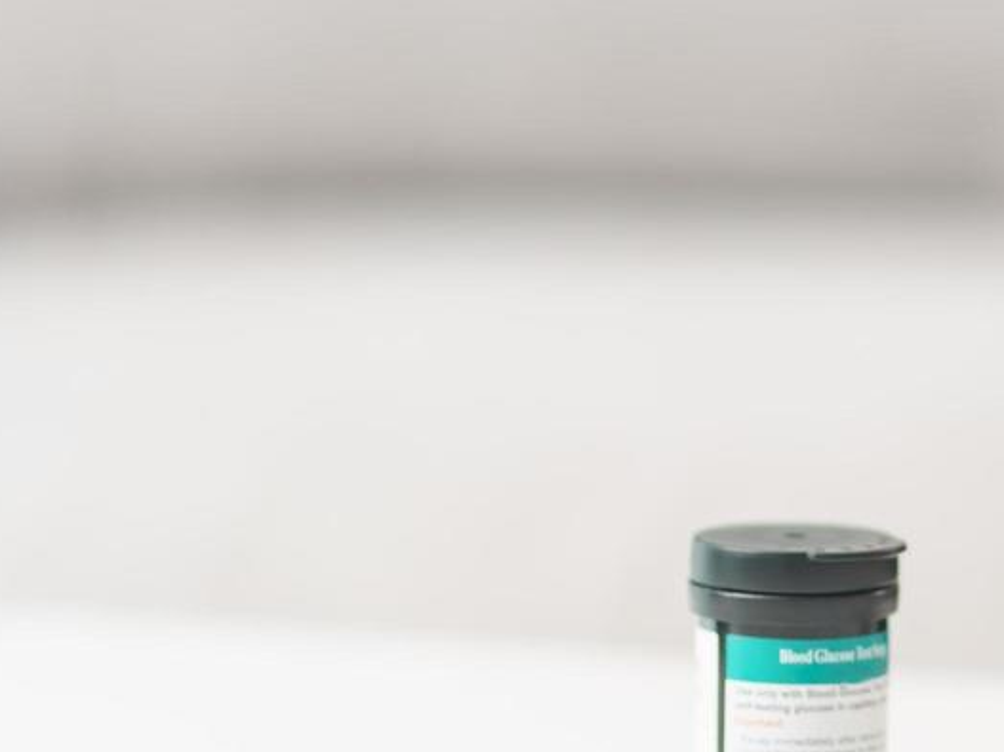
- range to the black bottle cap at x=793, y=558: 23.4 inches.
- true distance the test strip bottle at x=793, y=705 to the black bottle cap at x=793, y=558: 0.9 inches.
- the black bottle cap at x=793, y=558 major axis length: 1.2 inches.
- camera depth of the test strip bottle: 23.5 inches.
